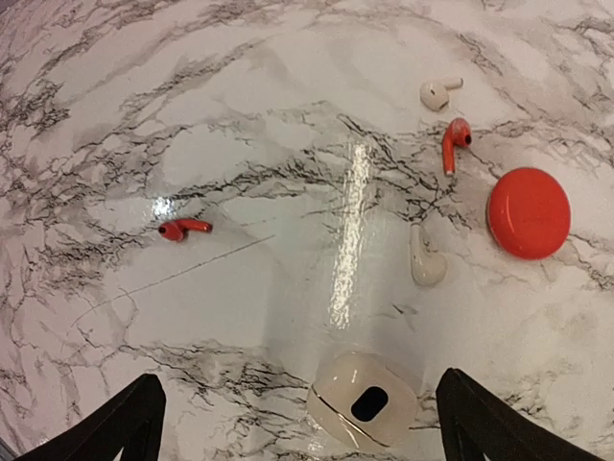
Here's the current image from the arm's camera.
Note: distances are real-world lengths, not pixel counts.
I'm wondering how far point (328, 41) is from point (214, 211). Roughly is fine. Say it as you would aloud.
fourteen centimetres
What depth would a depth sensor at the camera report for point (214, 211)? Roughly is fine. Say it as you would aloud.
twenty centimetres
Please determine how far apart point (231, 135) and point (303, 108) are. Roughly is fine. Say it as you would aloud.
five centimetres
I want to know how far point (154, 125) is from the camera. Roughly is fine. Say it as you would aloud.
twenty-two centimetres
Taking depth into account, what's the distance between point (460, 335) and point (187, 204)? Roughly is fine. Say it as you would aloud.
eighteen centimetres
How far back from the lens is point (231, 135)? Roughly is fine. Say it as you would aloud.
twenty centimetres
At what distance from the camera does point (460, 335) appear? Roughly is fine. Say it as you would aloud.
fifteen centimetres
